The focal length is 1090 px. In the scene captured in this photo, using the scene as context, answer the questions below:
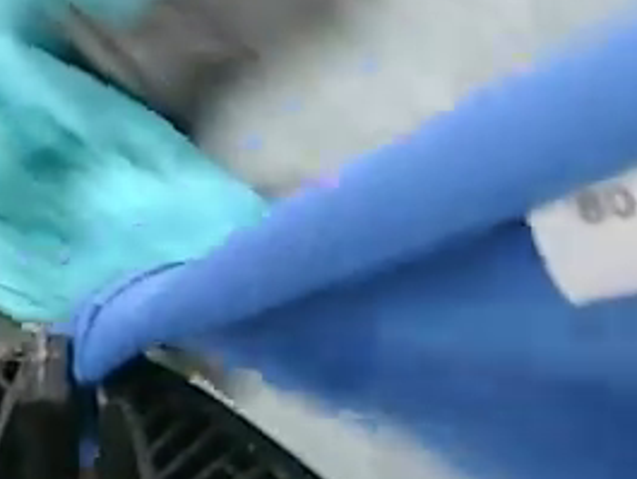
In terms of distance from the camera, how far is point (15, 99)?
34.4 centimetres

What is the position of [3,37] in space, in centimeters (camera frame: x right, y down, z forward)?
(-10.2, -6.6, 34.5)

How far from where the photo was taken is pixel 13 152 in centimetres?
34.7

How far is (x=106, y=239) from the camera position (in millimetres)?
335

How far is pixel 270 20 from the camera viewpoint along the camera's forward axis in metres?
0.371

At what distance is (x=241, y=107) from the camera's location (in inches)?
14.29

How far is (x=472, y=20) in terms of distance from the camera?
350 mm

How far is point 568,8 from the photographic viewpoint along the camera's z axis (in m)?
0.342

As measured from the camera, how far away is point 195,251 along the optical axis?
1.065ft

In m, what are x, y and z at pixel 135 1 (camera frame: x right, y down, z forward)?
(-0.063, -0.083, 0.376)

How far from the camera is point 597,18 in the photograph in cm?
33.8

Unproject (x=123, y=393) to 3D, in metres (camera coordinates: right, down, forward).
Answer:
(-0.022, 0.017, 0.122)
